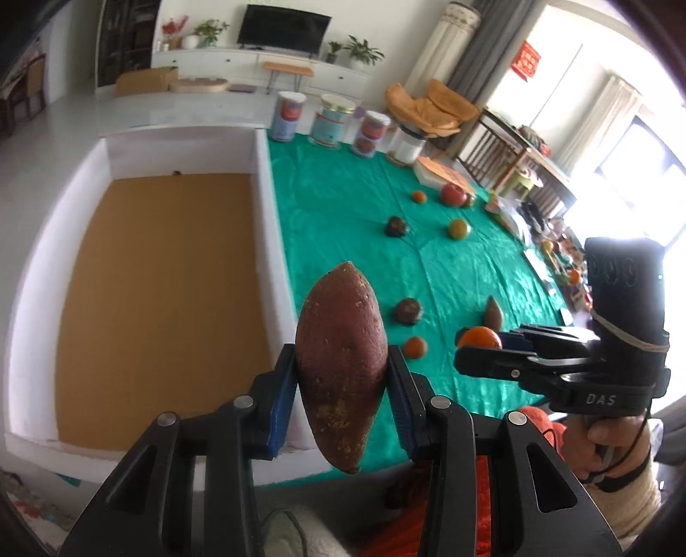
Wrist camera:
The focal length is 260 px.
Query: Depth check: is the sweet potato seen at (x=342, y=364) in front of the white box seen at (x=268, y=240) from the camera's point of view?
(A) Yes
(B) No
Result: (A) Yes
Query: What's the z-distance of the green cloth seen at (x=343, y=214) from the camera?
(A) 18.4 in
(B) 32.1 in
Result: (A) 18.4 in
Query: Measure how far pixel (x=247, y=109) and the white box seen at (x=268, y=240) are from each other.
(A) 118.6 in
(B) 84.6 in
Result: (B) 84.6 in
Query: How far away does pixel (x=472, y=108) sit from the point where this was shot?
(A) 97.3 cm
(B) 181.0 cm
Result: (B) 181.0 cm
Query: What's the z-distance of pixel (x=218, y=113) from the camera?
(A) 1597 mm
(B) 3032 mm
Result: (A) 1597 mm
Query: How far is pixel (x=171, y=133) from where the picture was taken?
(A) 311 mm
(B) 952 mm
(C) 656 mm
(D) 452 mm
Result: (A) 311 mm
